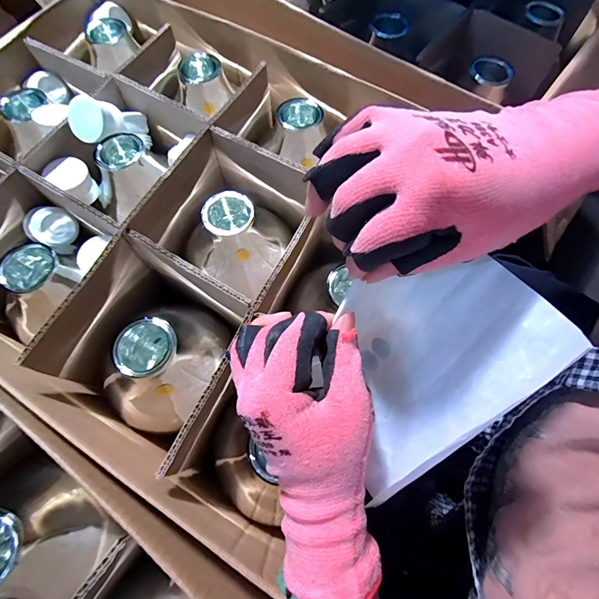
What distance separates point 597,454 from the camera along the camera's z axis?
0.20 m

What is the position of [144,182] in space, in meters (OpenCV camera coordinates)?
(-0.173, -0.131, 0.394)

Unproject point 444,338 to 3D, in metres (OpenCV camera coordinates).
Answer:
(0.087, 0.023, 0.208)

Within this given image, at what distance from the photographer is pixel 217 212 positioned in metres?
0.34

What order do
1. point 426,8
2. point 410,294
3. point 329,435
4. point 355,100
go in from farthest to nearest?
1. point 426,8
2. point 355,100
3. point 410,294
4. point 329,435

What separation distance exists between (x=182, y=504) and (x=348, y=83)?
0.45 m

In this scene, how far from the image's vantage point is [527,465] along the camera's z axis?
9.44 inches

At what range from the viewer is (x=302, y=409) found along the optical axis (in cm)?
17.6

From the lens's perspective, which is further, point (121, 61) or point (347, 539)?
point (121, 61)

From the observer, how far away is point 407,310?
0.22 meters

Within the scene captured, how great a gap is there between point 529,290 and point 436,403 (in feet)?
0.27

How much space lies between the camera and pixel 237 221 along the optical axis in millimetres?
349

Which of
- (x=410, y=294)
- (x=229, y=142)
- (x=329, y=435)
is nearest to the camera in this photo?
(x=329, y=435)

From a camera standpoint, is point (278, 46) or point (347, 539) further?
point (278, 46)

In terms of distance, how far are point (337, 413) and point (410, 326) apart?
0.08 m

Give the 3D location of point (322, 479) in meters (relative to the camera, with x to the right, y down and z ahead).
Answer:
(0.012, 0.091, 0.176)

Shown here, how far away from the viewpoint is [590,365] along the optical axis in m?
0.23

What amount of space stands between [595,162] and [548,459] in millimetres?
186

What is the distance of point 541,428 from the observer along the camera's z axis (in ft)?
0.81

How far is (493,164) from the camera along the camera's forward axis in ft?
0.45

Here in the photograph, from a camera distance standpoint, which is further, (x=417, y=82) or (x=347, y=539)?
(x=417, y=82)

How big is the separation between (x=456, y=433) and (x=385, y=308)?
0.271ft

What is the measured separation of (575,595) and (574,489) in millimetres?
53
